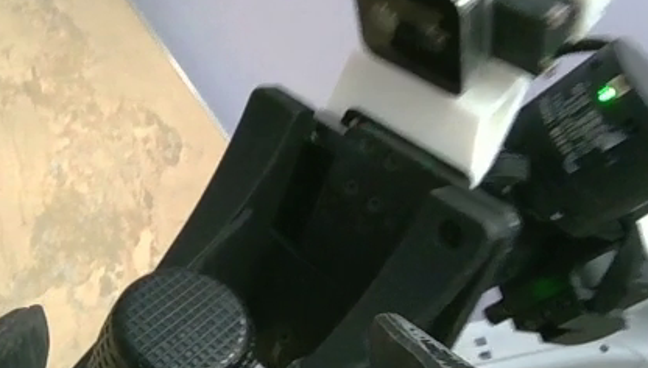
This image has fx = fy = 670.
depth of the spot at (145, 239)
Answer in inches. 23.2in
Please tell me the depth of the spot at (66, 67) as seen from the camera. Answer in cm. 62.8cm
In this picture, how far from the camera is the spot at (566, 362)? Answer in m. 0.497m
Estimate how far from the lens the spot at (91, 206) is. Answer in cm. 55.9cm
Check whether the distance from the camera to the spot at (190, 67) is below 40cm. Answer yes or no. no
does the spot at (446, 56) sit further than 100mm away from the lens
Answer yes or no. yes
